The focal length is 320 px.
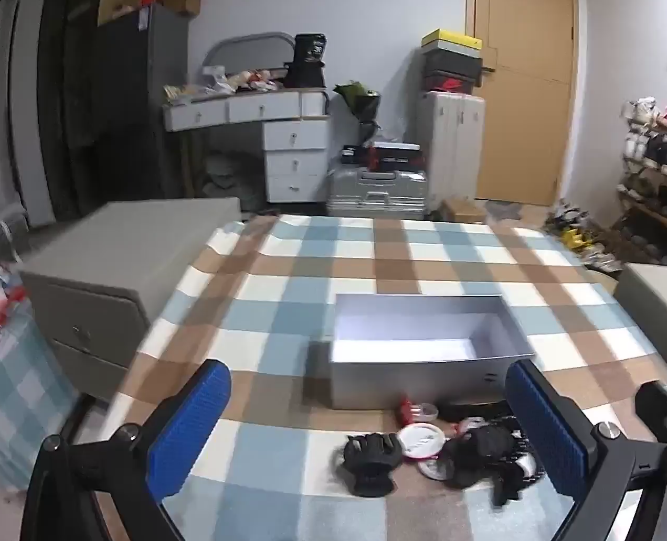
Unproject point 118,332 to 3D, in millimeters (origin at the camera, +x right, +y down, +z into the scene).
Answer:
(-334, 93, 410)

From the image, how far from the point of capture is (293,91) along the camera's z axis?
145.3cm

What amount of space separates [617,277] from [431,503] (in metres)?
1.476

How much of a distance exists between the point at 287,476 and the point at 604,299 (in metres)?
0.525

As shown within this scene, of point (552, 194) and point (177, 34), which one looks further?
point (552, 194)

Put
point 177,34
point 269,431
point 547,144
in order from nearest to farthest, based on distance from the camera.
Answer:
point 269,431 → point 177,34 → point 547,144

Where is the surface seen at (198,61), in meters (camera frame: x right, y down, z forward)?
(-0.972, -1.419, 1.739)

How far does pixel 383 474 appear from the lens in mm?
192

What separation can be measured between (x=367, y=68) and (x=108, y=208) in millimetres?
1731

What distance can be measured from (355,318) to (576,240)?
1.580 metres

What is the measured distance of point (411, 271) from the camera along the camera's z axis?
1.584ft

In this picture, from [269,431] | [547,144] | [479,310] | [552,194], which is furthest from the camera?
[552,194]

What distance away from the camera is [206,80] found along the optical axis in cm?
179.9

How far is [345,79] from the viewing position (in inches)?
70.79

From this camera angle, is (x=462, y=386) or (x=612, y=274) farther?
(x=612, y=274)

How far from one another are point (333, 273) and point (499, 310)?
24.8cm

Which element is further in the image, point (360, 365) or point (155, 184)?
point (155, 184)

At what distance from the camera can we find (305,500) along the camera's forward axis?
199 millimetres

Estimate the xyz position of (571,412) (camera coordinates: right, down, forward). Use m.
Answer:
(0.062, 0.039, 0.063)

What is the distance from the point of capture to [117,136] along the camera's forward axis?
5.104ft

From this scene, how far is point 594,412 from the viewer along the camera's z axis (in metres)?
0.228

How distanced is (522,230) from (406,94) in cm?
158.8

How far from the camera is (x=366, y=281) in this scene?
462mm
